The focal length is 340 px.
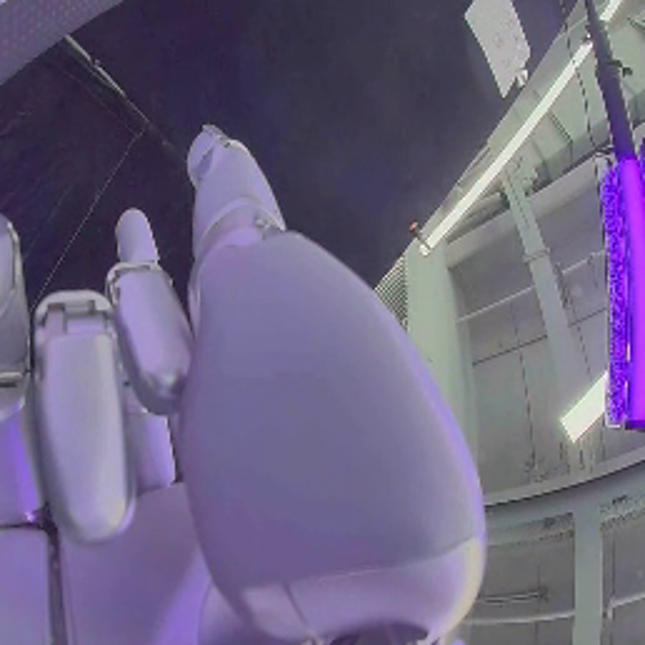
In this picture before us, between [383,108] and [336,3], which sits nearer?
[336,3]

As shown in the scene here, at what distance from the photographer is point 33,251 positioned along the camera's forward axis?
0.558 metres

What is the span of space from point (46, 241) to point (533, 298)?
313.4 cm

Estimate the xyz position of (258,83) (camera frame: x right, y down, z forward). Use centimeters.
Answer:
(-16.0, -53.9, 84.7)

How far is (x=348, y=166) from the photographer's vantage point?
103.0 cm

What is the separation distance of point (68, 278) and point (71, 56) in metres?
0.501

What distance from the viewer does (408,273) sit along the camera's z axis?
7.606 ft

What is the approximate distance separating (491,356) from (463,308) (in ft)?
1.620

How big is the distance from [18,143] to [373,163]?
101.1 cm

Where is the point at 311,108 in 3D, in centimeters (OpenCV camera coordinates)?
(-1.6, -49.9, 92.1)

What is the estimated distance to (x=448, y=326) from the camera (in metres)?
2.742

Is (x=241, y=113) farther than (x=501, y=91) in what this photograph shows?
No

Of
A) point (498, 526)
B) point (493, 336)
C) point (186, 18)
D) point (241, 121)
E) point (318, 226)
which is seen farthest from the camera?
point (493, 336)

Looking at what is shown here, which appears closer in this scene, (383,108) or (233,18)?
(233,18)

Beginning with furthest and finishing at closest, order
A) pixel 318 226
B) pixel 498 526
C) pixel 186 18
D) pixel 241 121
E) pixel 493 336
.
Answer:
pixel 493 336 → pixel 498 526 → pixel 318 226 → pixel 241 121 → pixel 186 18

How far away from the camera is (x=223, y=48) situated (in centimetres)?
77.5

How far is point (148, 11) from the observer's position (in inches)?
25.97

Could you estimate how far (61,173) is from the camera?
2.001 feet

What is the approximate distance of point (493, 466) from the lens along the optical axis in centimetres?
228.5

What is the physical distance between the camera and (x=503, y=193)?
2918 mm

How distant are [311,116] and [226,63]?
0.277m

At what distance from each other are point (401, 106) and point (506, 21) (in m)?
0.498

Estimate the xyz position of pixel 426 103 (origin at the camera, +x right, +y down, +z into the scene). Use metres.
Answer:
(0.361, -0.549, 1.003)
